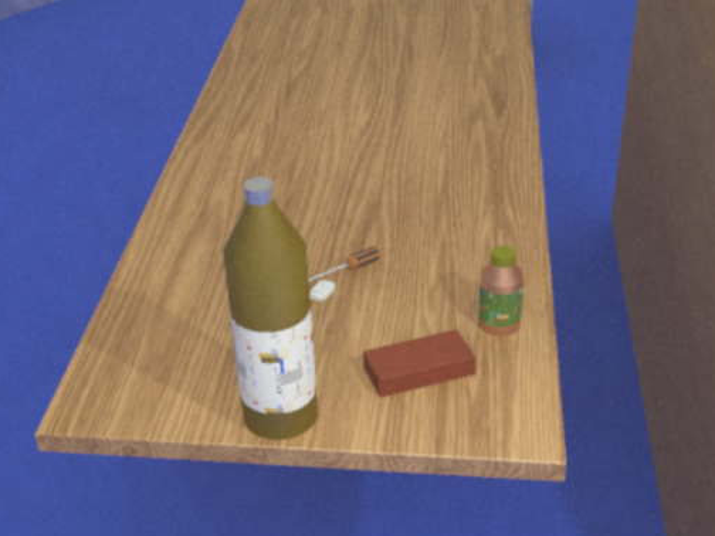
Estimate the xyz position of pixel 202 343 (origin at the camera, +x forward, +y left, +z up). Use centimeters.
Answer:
(138.5, 20.0, -9.8)

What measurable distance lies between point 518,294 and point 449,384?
0.482 ft

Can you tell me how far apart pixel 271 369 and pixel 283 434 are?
3.82 inches

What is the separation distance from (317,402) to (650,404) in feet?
4.028

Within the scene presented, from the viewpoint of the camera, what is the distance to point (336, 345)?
1.375 metres

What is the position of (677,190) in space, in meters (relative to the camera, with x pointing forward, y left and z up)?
(2.085, -0.597, 0.144)

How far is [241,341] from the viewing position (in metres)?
1.168

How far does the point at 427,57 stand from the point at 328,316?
83.6 centimetres

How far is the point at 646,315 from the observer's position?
7.824ft

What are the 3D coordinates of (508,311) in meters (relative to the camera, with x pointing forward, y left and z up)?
(1.359, -0.186, -0.054)

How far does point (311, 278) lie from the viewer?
4.845 feet

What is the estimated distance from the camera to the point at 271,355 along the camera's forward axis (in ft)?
3.818

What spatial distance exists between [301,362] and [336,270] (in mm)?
326

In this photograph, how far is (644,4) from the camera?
255.2 cm

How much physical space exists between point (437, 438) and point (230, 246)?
1.076ft

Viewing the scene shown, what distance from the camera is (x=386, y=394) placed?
1290 mm

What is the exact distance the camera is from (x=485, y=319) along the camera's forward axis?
4.515 feet

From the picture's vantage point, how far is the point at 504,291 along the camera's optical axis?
1341 millimetres
